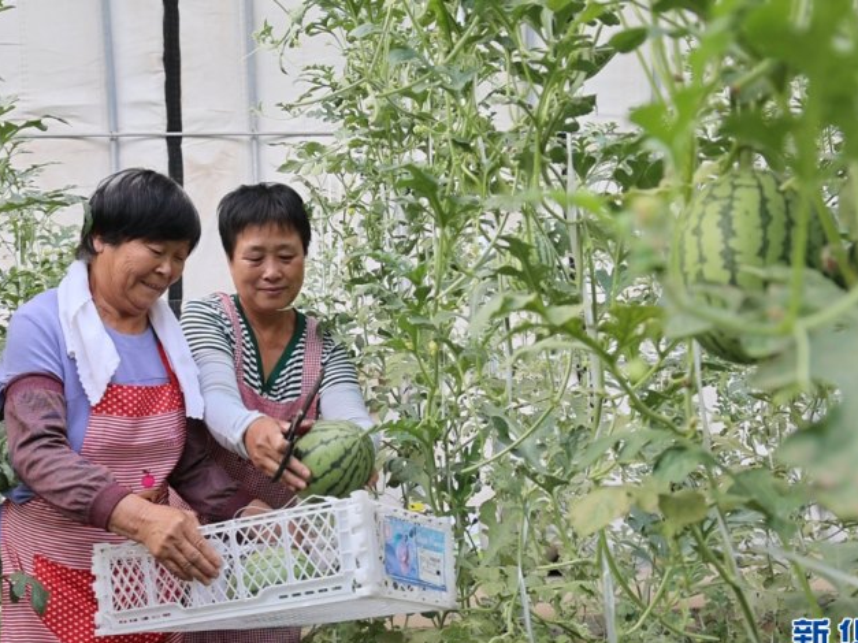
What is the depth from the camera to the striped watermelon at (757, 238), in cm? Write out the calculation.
Opposite edges: (797, 198), (696, 339)
True size across the view ≈ 13.9 cm
Apparent size = √((797 − 696)² + (339 − 198)²) = 173 px
Focal length ≈ 1340 px
Distance = focal length × true size ÷ apparent size = 1340 × 13.9 ÷ 173 = 107.7 cm
